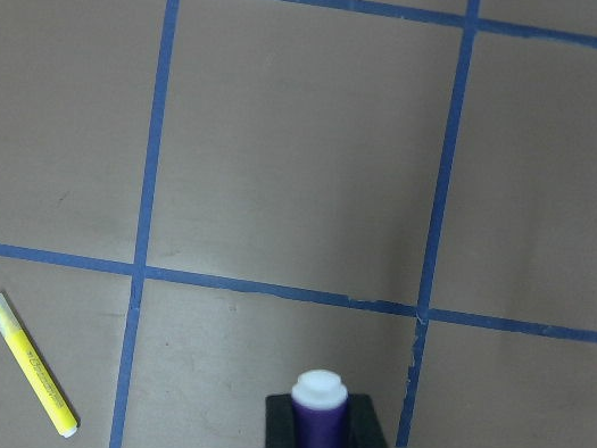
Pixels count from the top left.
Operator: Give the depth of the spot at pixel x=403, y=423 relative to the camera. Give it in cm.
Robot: 44.9
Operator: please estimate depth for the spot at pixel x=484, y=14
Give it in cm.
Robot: 43.8
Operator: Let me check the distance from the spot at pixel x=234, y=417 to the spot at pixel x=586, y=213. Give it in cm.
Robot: 34.0
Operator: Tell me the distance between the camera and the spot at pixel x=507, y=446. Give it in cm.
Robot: 45.3
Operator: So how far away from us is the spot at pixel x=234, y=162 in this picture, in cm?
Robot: 43.5
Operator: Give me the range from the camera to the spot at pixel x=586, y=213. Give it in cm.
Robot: 44.7
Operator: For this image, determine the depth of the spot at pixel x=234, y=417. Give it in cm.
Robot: 44.3
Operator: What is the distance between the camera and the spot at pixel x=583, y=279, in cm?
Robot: 44.9
